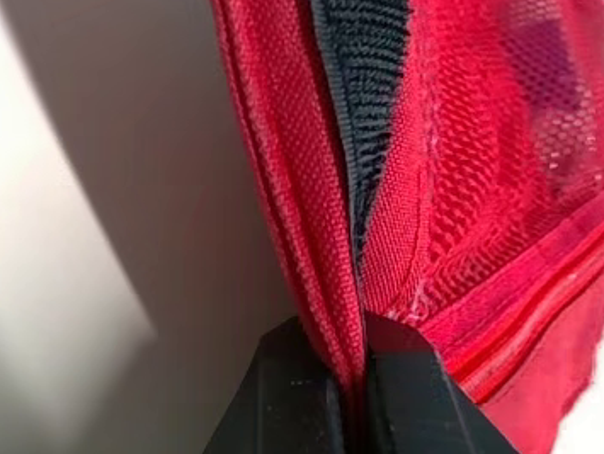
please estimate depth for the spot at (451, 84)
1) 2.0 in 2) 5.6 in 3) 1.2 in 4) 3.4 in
2
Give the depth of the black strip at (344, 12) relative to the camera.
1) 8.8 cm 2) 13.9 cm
1
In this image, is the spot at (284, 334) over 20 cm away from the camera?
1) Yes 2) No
2
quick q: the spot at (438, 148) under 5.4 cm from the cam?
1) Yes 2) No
2
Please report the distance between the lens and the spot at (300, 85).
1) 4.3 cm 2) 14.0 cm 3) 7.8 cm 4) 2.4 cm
3
